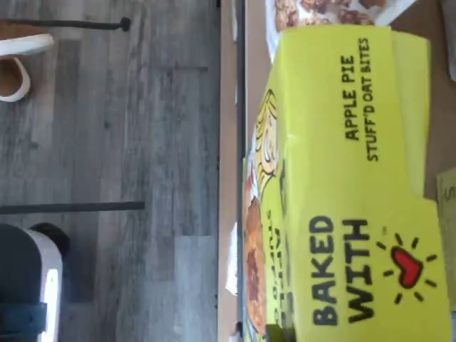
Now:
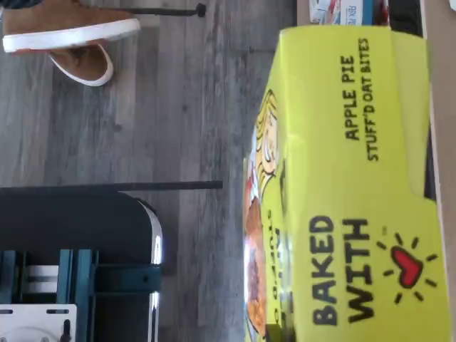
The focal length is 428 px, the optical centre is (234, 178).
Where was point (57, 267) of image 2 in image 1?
out of view
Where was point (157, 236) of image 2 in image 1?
[51, 268]
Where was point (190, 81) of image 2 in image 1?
[113, 97]
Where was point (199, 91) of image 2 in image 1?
[122, 108]
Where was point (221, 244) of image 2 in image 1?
[142, 267]
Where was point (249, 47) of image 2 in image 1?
[175, 63]
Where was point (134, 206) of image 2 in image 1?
[23, 239]
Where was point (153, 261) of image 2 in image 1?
[43, 298]
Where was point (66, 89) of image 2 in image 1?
out of view
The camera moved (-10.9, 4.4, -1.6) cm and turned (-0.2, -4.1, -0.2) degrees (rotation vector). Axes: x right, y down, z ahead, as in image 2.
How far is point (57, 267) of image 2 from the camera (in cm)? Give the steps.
In image 1: out of view, so can't triangulate
Estimated depth ≈ 65.0 cm
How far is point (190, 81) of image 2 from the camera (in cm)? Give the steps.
In image 1: (113, 97)
Lens distortion: small
Corrected for the turn = (113, 97) rotated by (0.2, 4.1, 0.2) degrees = (146, 97)
Shift in x = 146 - 190 = -44 px
Pixels from centre = 146 - 234 = -88 px
Depth = (focal length * move right - pixels from centre * move ahead) / shift = (428 * (-10.9) - (-88) * (-1.6)) / (-44) = (-4665.2 - 140.8) / (-44) = -4806 / (-44) = 109.2 cm
